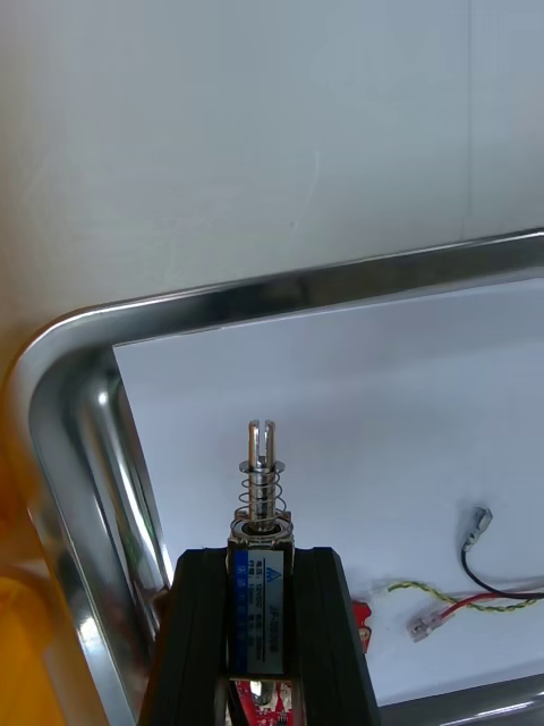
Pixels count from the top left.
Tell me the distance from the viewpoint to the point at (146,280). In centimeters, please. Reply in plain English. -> 16.0cm from the camera.
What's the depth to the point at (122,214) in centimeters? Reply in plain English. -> I'd estimate 15.4cm.
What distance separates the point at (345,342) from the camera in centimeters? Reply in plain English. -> The depth is 17.1cm.
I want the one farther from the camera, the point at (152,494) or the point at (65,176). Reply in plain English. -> The point at (152,494) sits farther back.
